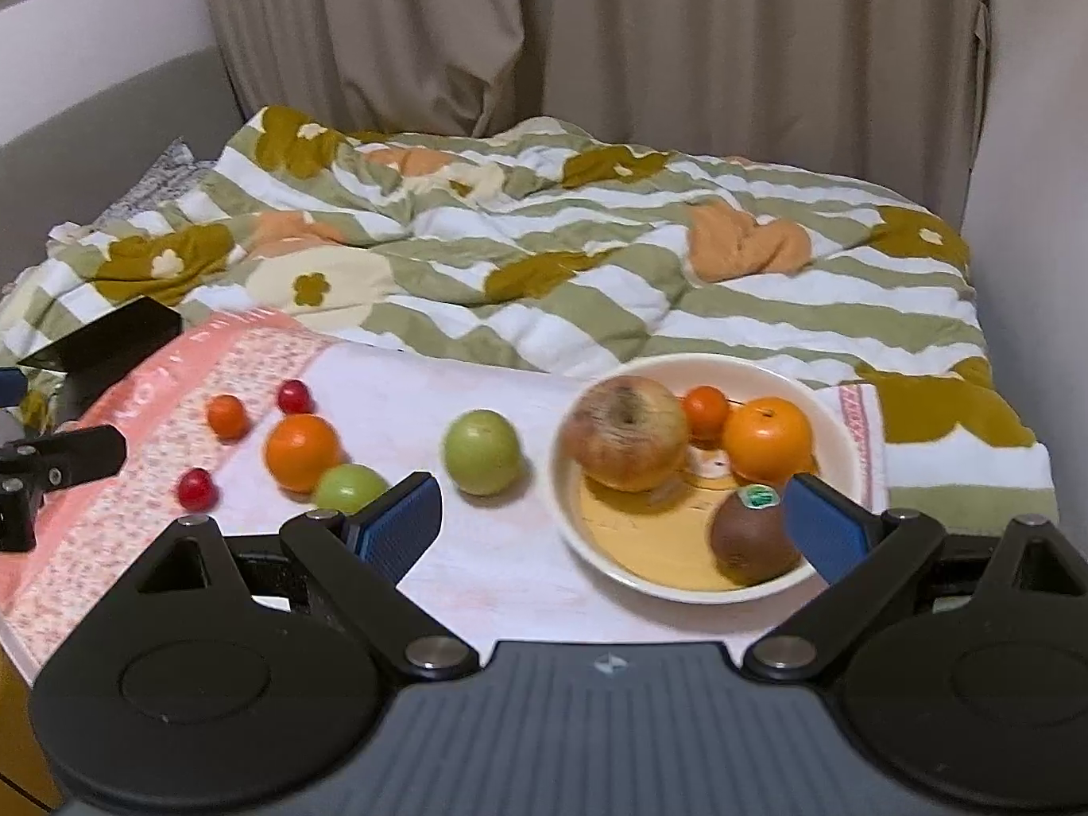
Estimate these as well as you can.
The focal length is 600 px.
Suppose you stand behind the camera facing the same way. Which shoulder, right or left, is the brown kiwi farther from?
left
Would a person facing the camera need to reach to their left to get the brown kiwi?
yes
